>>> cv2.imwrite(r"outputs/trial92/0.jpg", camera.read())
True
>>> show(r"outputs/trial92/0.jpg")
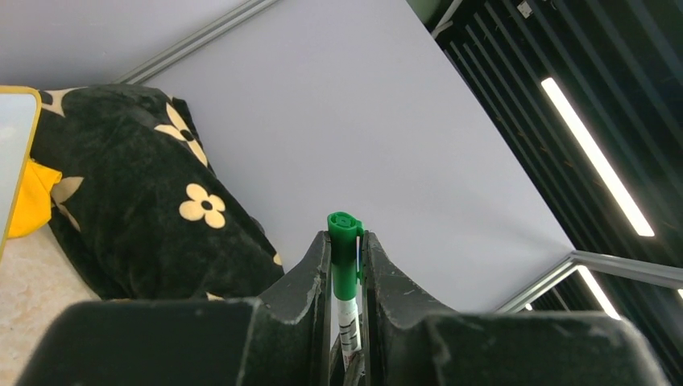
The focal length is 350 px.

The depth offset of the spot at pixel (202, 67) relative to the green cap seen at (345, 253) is 75.1 cm.
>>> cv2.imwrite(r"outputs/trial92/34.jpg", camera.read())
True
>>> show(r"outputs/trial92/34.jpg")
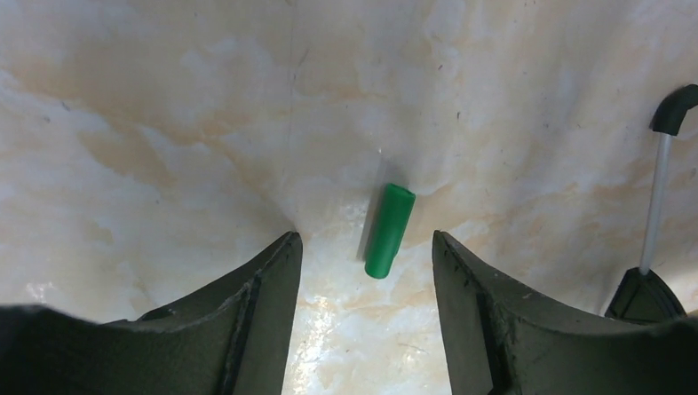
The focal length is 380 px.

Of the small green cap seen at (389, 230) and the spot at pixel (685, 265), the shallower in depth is the small green cap seen at (389, 230).
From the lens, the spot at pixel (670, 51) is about 16.0 cm away.
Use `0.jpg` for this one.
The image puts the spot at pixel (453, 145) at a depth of 90.9 cm.
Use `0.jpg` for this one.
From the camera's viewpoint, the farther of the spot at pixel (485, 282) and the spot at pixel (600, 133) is the spot at pixel (600, 133).
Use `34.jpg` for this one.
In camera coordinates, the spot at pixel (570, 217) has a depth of 19.4 cm.
